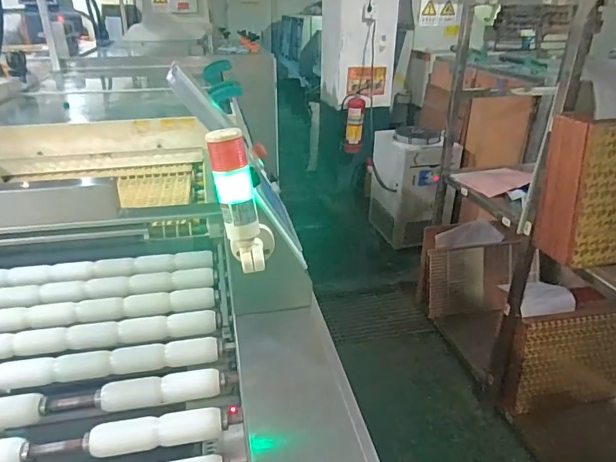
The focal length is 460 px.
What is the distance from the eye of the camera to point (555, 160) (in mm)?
1276

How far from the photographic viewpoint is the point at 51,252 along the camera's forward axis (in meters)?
1.036

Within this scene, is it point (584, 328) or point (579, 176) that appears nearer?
point (579, 176)

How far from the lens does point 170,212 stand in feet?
4.148

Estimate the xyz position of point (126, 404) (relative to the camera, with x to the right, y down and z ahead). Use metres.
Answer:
(-0.281, 0.269, 0.703)

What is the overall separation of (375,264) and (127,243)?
1751 millimetres

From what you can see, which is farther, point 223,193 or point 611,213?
point 611,213

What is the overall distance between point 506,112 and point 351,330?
4.205 ft

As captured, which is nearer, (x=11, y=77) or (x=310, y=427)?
(x=310, y=427)

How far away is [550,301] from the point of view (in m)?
1.586

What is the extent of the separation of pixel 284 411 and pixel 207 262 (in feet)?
1.665

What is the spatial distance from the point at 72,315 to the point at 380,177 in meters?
2.049

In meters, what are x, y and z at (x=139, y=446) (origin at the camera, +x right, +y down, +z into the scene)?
(-0.235, 0.301, 0.634)

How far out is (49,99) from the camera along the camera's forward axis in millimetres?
2102

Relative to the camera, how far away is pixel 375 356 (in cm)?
213.6

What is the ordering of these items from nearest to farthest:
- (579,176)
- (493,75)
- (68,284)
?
1. (68,284)
2. (579,176)
3. (493,75)

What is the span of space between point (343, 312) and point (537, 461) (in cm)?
109.8

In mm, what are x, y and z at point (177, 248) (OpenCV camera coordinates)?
(-316, 43, 1099)

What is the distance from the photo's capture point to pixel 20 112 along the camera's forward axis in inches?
77.42

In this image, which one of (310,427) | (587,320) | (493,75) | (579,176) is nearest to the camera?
(310,427)

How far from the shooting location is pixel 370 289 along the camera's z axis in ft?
8.091

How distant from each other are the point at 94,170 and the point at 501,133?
181.9 cm

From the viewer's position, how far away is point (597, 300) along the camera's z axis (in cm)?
156.0
